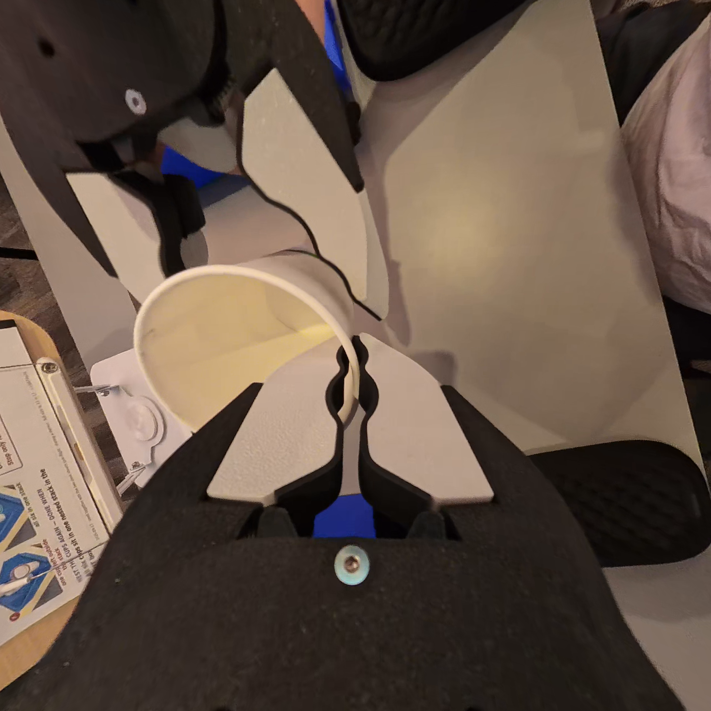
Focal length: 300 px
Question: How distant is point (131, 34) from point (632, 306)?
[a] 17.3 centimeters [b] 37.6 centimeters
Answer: b

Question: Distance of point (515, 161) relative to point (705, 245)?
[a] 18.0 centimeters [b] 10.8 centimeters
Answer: a

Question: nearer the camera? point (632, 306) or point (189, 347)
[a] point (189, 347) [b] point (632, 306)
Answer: a

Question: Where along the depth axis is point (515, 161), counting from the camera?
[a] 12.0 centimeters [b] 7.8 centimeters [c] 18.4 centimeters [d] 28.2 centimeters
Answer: d

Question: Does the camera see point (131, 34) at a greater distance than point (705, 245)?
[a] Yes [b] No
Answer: b

